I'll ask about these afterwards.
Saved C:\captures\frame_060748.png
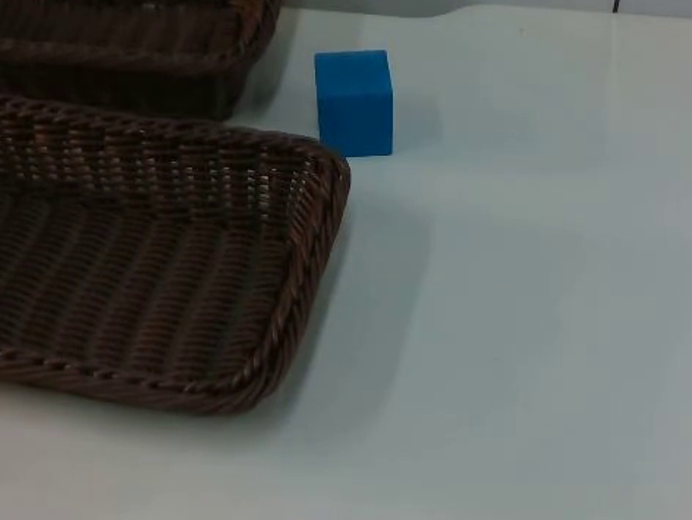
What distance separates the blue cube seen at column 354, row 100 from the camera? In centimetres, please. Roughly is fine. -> 57
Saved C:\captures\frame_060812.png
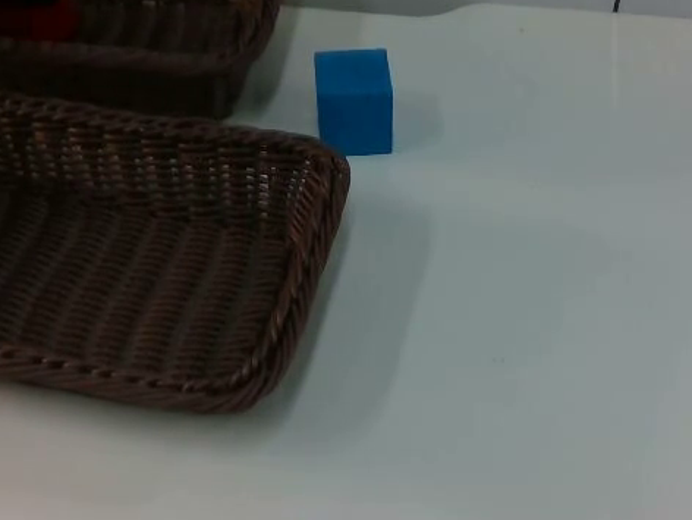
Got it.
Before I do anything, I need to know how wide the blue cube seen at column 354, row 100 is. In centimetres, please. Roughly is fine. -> 5
